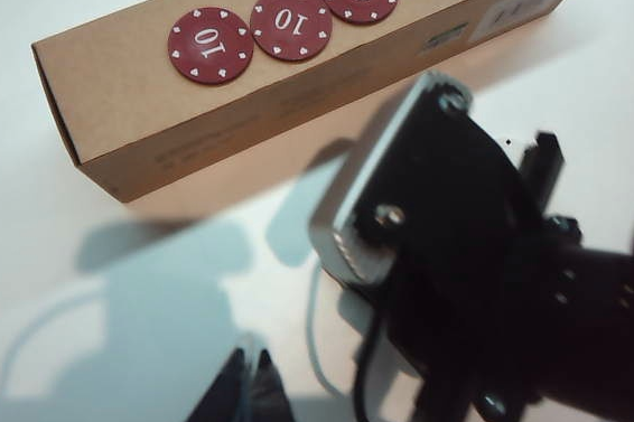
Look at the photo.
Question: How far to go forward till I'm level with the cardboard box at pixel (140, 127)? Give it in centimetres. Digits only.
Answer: 13.8

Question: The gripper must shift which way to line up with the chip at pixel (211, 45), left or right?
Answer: left

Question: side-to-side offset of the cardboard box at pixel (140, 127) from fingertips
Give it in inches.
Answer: left 2.4

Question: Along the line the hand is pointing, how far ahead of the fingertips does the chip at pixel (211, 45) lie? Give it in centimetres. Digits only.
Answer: 16.6

